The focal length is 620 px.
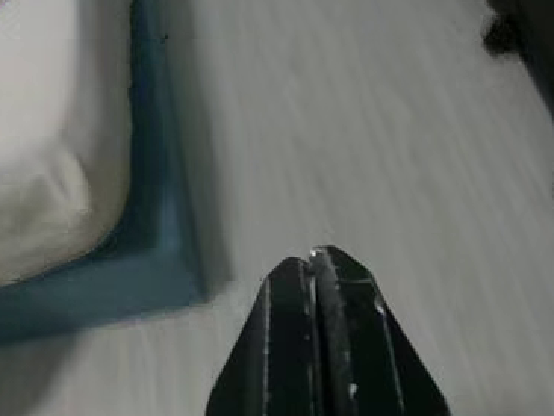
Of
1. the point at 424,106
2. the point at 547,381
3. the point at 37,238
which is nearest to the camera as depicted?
the point at 37,238

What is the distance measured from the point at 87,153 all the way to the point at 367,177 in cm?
46.3

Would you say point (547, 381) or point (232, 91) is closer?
point (547, 381)

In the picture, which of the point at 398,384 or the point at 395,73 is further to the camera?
the point at 395,73

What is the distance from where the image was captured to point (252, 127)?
0.888 meters

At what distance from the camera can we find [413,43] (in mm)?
962

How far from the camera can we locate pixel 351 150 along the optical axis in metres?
0.857

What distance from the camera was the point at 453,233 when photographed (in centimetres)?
78.2

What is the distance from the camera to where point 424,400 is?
7.3 cm

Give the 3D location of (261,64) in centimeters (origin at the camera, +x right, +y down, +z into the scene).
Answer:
(-2.6, -22.3, 95.3)

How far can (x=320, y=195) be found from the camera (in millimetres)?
820

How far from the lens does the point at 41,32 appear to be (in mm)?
453

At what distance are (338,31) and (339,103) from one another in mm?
153

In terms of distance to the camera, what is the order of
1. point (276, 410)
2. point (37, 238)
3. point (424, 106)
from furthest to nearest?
point (424, 106)
point (37, 238)
point (276, 410)

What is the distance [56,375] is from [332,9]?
2.287 ft

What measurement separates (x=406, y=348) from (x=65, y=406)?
0.706m

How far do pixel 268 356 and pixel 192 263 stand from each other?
601mm

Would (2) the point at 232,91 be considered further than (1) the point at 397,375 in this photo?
Yes

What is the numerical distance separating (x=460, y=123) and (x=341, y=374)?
2.793 feet

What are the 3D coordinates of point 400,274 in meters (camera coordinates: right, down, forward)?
(0.150, 0.081, 0.753)

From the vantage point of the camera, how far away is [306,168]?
84.4 cm

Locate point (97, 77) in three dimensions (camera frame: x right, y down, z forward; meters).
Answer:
(-0.135, -0.098, 0.458)

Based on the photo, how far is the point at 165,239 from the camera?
0.586 metres
